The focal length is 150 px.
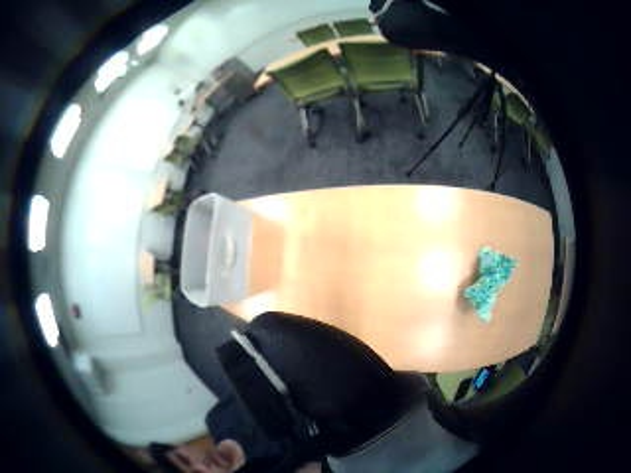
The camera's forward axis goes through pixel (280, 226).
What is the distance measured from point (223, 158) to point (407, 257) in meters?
2.411

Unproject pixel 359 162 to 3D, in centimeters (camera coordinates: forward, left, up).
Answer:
(103.9, -60.7, 49.2)

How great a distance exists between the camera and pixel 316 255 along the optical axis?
388mm

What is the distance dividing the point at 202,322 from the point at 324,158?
2420 mm

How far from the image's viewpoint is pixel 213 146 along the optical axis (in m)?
2.401

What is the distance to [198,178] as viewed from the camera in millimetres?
2398

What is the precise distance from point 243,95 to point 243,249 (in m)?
3.150

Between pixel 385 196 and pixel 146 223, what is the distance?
2.973m

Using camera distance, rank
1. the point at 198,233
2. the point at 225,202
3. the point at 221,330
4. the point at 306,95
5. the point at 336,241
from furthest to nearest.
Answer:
1. the point at 221,330
2. the point at 306,95
3. the point at 198,233
4. the point at 225,202
5. the point at 336,241

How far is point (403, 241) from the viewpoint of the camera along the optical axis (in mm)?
281

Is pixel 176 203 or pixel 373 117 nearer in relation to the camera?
pixel 373 117

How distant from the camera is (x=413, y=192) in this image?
279mm

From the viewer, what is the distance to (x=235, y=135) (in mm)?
2125

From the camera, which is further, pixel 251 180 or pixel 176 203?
pixel 176 203

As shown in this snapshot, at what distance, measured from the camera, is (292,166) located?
138.8 centimetres

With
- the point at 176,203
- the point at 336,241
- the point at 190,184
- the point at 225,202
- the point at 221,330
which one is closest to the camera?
the point at 336,241

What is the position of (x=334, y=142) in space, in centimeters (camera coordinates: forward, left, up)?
(120.1, -47.2, 74.0)

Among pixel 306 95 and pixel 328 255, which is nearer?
pixel 328 255

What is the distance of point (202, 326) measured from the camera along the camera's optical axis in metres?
1.693

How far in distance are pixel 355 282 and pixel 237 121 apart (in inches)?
114.06

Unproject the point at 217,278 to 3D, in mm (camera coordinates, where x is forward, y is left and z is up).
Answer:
(407, 180, -151)

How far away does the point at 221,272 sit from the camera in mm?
419

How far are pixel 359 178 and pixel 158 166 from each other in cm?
308.1
